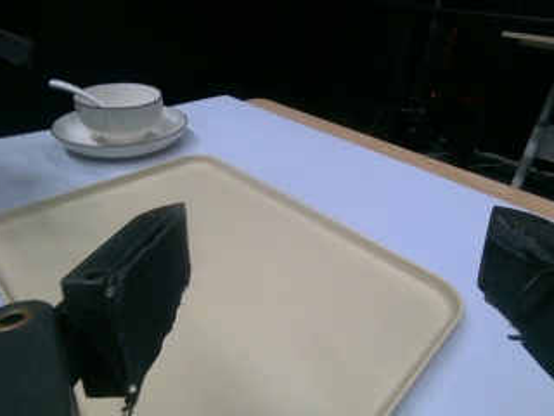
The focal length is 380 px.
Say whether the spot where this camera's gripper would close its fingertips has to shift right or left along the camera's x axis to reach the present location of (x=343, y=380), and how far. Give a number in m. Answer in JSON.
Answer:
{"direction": "right", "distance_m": 0.030}

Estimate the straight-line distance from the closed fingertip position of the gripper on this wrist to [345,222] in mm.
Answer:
299

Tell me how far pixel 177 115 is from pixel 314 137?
215mm

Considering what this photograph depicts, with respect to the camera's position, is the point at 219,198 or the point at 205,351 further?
the point at 219,198

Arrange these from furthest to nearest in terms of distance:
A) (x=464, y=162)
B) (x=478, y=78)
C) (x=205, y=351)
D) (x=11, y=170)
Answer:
(x=464, y=162), (x=478, y=78), (x=11, y=170), (x=205, y=351)

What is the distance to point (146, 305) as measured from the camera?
0.078m

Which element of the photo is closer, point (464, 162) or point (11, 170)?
point (11, 170)

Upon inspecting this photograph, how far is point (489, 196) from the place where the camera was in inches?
18.29

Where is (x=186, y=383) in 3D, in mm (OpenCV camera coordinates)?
(-58, 113, 244)

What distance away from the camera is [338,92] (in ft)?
5.546

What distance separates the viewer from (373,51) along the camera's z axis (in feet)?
5.360

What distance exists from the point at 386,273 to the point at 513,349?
0.111 metres

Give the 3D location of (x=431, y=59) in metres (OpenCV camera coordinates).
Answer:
(0.720, -0.687, 1.702)

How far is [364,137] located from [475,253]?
0.335 m

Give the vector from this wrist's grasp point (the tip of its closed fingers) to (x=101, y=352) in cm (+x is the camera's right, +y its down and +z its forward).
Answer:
(-4.7, 1.8, -4.2)

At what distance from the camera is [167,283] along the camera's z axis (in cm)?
8.7

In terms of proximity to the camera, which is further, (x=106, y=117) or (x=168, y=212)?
(x=106, y=117)

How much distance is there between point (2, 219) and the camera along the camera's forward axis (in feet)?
1.244

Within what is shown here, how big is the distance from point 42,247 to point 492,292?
0.378 meters

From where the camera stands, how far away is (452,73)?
1.746 m

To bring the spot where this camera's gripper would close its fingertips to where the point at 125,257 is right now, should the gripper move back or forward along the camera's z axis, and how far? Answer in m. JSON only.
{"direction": "back", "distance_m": 0.038}

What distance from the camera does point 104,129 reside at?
0.501m

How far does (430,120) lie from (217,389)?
1.899 m

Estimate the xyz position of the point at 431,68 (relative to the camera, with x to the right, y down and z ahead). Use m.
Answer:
(0.730, -0.655, 1.725)

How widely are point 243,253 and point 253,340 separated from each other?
0.323ft

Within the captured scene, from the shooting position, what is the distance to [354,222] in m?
0.405

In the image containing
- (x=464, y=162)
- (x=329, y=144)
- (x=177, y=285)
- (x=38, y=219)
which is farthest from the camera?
(x=464, y=162)
